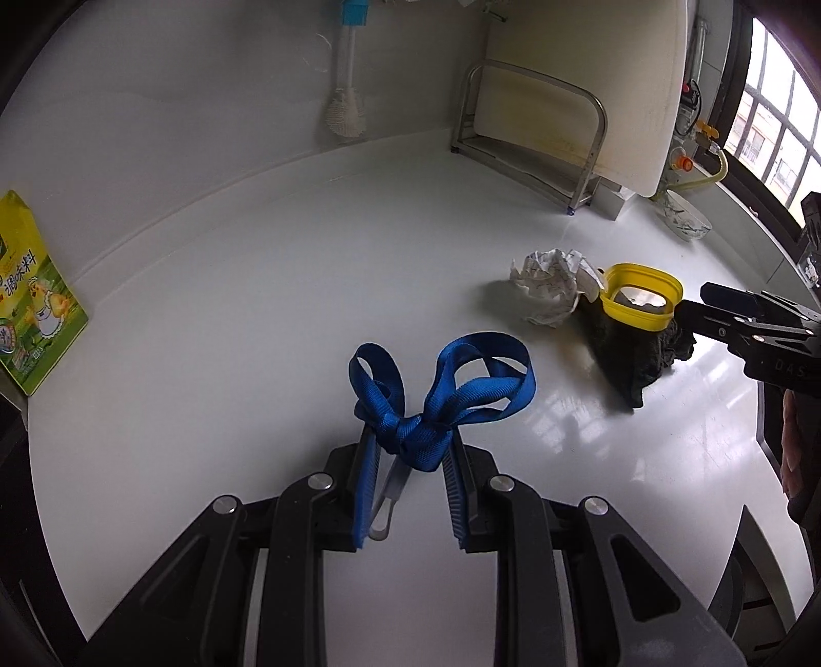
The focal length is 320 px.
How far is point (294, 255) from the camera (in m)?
0.25
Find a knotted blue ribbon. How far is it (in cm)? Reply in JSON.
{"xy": [420, 440], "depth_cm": 10.3}
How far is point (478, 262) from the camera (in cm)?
26.2
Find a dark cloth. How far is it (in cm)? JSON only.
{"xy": [631, 357], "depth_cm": 18.9}
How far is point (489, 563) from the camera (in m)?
0.13
